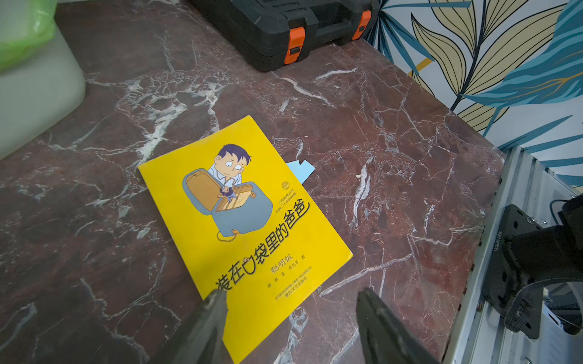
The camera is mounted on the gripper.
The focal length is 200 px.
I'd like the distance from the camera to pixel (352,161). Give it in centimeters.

33.0

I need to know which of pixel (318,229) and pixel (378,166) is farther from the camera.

pixel (378,166)

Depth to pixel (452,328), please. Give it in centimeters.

24.6

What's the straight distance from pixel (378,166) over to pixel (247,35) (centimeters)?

29.3

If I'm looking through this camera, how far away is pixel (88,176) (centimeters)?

22.1

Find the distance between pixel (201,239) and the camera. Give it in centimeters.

20.8

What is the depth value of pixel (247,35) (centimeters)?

33.1

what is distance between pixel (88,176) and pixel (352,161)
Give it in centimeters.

33.8

